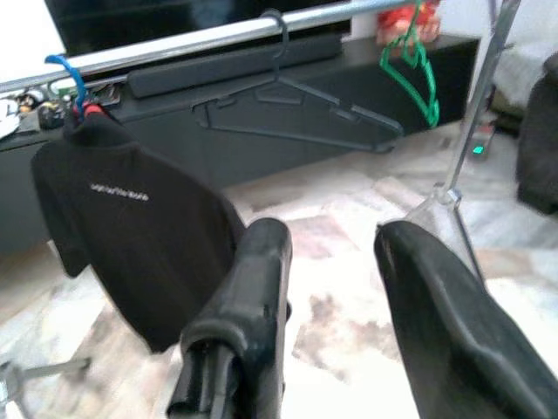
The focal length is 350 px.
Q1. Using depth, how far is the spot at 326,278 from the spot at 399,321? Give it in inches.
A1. Roughly 41.4 in.

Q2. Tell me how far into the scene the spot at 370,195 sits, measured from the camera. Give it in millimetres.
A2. Roughly 1407 mm.

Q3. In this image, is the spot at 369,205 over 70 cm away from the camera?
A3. Yes.

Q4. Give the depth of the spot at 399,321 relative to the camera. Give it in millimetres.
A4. Roughly 87 mm.

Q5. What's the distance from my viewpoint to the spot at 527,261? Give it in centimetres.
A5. Roughly 105.5 cm.

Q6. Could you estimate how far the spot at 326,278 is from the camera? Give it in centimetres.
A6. Roughly 111.2 cm.

